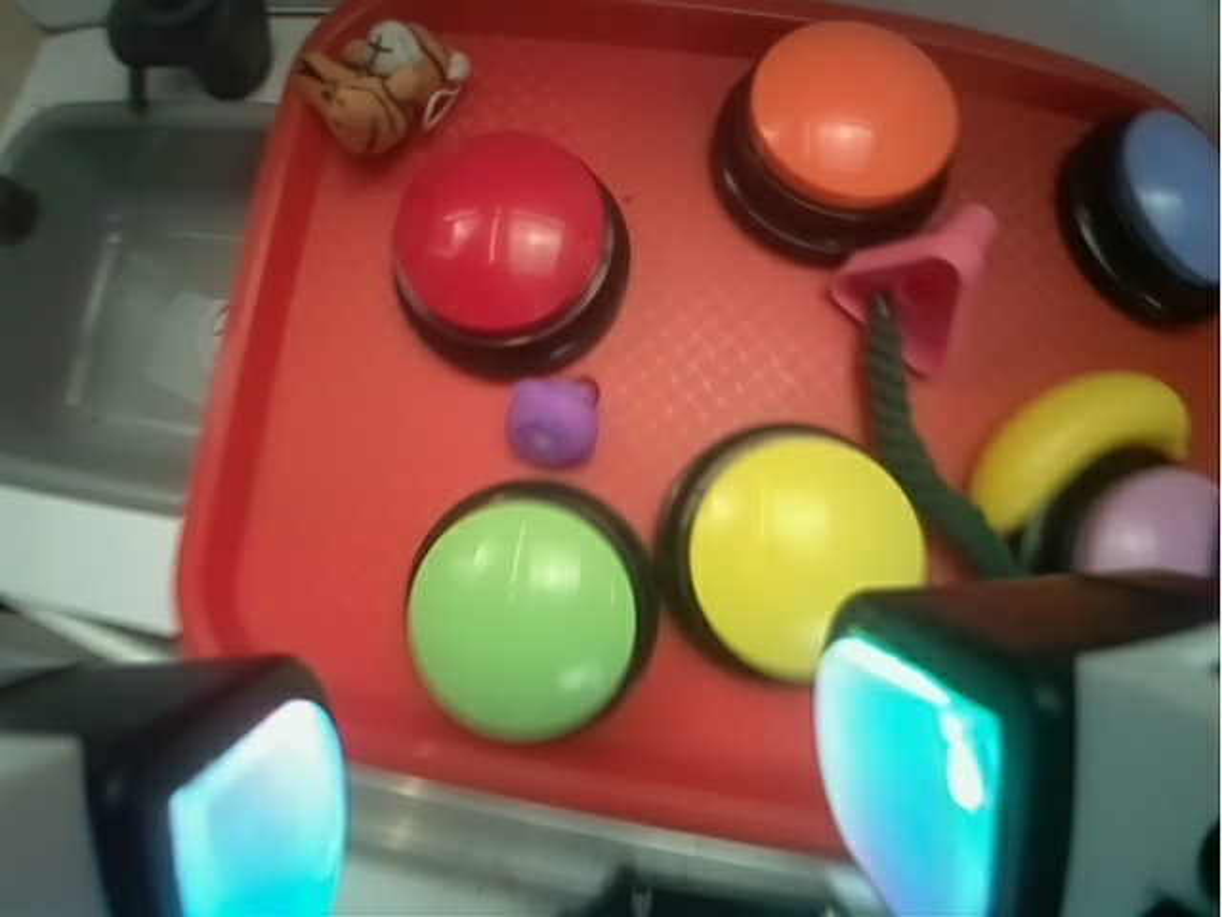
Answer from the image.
The way the red button at pixel (503, 220) must go, vertically in the frame, to land at the green button at pixel (520, 602) is down.
To be horizontally centred in the photo, the orange button at pixel (854, 115) would need to move left.
Looking at the image, the green button at pixel (520, 602) is positioned relative to the orange button at pixel (854, 115) in this vertical direction: down.
The green button at pixel (520, 602) is offset from the yellow button at pixel (804, 526), in the camera's directions, by 84 millimetres left, 23 millimetres down and 1 millimetre forward.
